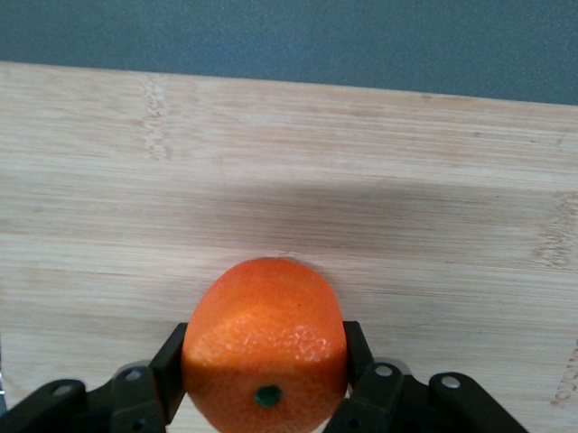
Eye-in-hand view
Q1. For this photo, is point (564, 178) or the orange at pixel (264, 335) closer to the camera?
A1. The orange at pixel (264, 335) is nearer the lens.

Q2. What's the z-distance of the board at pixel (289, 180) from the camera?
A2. Looks like 15.3 centimetres.

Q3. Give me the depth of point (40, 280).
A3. It's roughly 17.0 centimetres from the lens.

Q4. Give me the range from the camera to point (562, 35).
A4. It's about 14.7 centimetres away.

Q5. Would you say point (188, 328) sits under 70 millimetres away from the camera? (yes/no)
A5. No

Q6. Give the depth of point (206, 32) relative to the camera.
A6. 14.7 centimetres.

